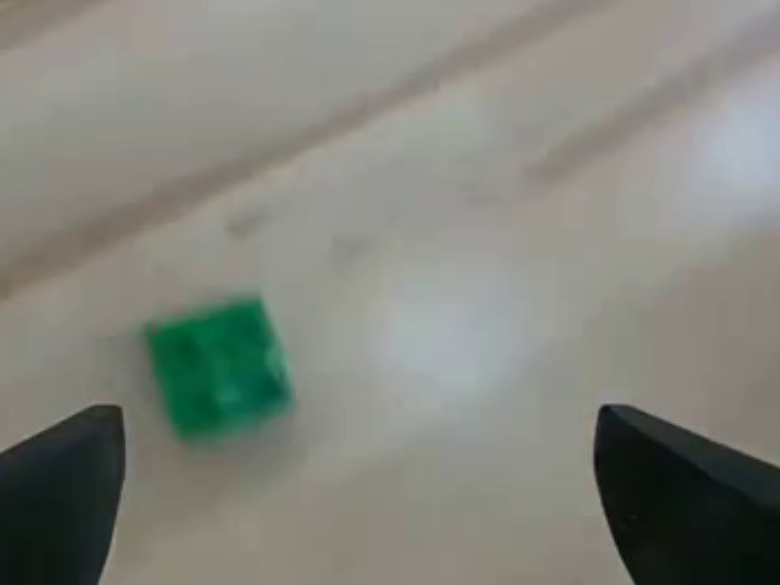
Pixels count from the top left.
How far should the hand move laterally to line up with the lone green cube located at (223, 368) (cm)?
3.1 cm left
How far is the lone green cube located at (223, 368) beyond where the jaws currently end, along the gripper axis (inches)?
roughly 3.2 in
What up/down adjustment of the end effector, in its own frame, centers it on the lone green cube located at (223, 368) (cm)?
2.4 cm down
